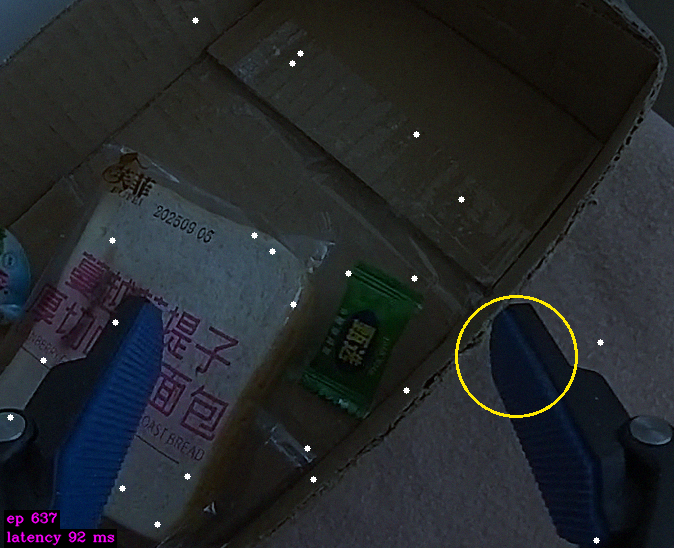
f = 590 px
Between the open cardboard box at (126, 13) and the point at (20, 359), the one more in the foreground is the point at (20, 359).
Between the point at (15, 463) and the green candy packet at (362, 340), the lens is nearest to the point at (15, 463).
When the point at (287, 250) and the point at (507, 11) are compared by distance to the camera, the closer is the point at (287, 250).
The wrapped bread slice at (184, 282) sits 17 cm from the camera.
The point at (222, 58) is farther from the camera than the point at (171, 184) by 5 cm.
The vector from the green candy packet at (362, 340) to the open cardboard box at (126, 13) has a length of 15 cm.
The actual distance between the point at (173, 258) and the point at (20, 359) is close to 6 cm.
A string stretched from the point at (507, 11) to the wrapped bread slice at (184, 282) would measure 15 cm.
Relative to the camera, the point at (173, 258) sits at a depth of 17 cm.
